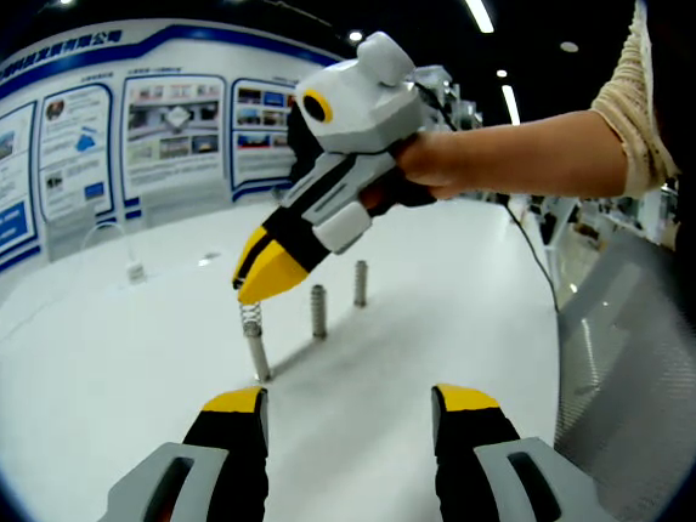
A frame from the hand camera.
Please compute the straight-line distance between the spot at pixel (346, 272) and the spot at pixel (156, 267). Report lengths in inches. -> 15.5 inches
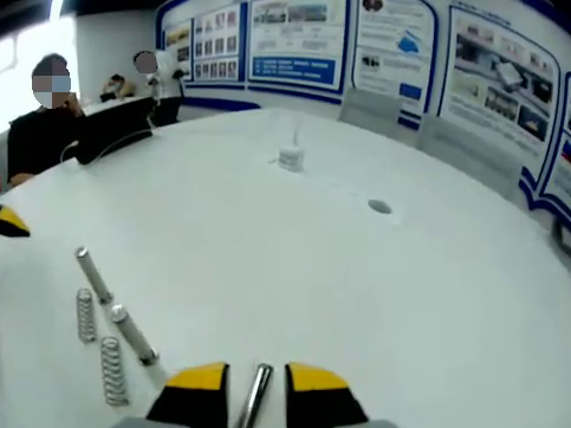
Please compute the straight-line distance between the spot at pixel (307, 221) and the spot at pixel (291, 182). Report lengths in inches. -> 4.3 inches
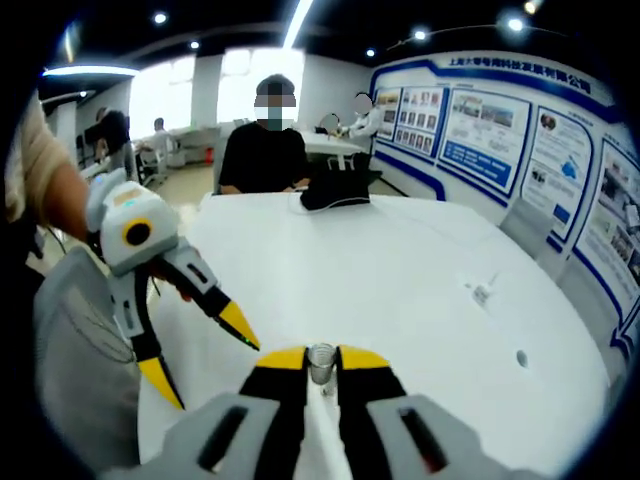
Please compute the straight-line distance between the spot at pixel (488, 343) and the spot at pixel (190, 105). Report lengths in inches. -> 200.8 inches
